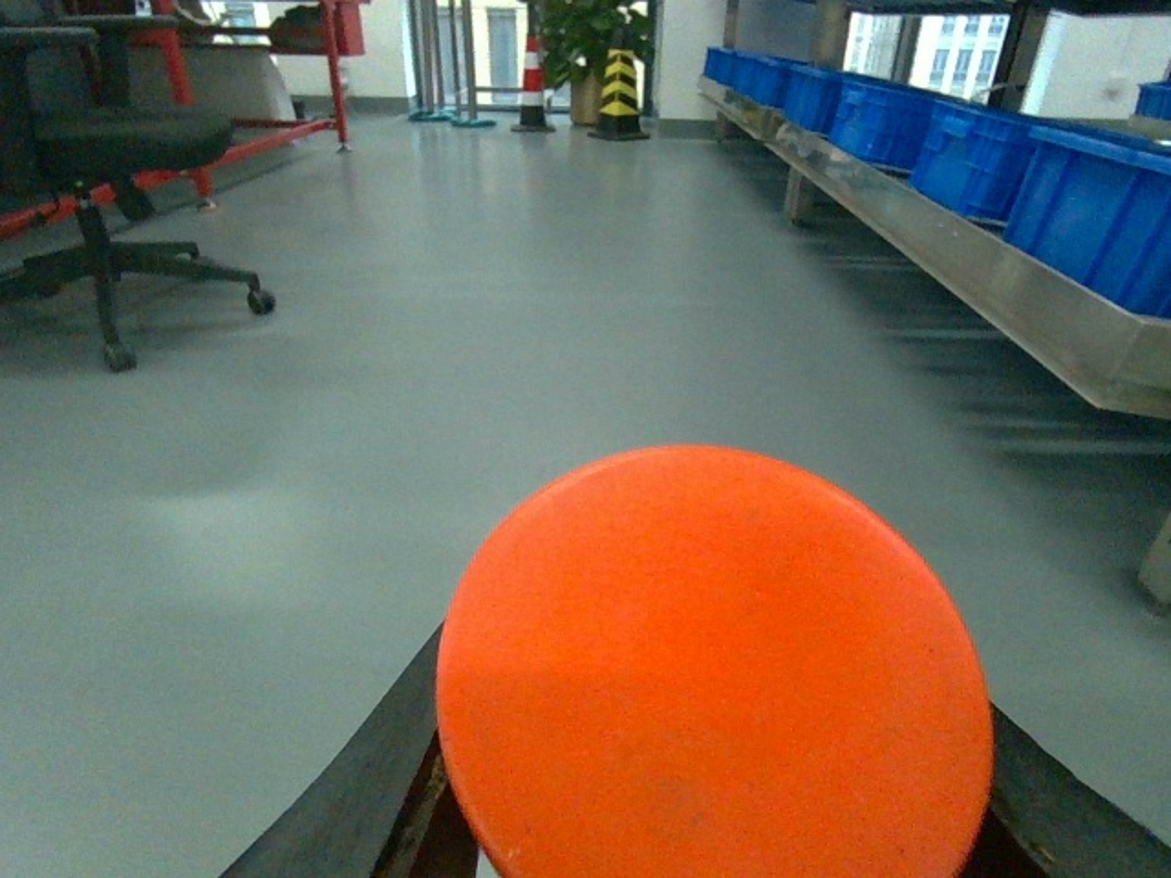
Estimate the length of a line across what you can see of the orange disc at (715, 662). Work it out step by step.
Actual size ≈ 4.7 cm
Opposite edges: (438, 662), (979, 662)
Apparent size = 979 − 438 = 541 px
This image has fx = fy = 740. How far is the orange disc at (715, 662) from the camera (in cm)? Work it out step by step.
Distance = focal length × actual size / apparent size = 740 × 4.7 / 541 = 6.4 cm
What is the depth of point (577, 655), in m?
0.06
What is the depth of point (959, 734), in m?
0.06
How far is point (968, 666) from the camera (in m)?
0.06
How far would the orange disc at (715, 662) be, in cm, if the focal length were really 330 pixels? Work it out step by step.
Distance = focal length × actual size / apparent size = 330 × 4.7 / 541 = 2.9 cm
